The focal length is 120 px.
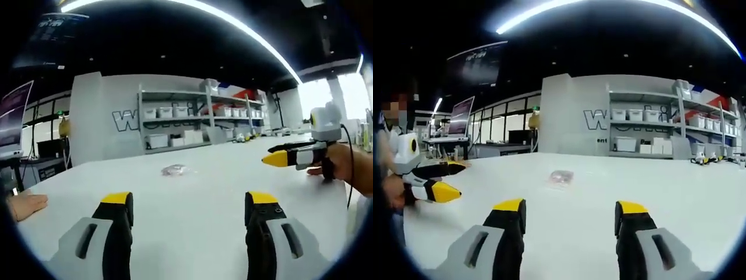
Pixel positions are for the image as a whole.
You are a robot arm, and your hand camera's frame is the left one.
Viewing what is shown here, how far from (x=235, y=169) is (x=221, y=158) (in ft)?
0.648

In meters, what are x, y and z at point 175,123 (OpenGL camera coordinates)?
(-0.468, 0.539, -4.102)

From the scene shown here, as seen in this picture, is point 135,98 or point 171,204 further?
point 135,98

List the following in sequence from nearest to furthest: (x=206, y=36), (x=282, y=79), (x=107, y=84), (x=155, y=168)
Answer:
(x=155, y=168) → (x=206, y=36) → (x=107, y=84) → (x=282, y=79)

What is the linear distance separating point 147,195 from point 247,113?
507.1cm

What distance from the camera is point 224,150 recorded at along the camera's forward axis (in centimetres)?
80.9

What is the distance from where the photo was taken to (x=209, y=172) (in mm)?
373

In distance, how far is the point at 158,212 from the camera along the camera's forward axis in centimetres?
17.4

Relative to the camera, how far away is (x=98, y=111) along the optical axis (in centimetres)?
286.6

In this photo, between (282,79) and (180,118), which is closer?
(180,118)

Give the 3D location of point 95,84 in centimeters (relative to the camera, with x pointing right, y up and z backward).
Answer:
(-295.5, 171.7, -274.6)

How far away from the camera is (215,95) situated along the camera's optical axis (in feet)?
13.000

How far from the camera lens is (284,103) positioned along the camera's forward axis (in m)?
4.526

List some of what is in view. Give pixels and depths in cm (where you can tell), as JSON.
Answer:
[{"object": "white table", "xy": [204, 233], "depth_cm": 11.7}, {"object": "small clear resealable bag", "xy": [173, 170]}]

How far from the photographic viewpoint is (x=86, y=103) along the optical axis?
2.623 metres

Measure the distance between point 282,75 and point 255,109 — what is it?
2.316 m

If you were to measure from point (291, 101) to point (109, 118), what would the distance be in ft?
24.380

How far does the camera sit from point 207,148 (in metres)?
0.992
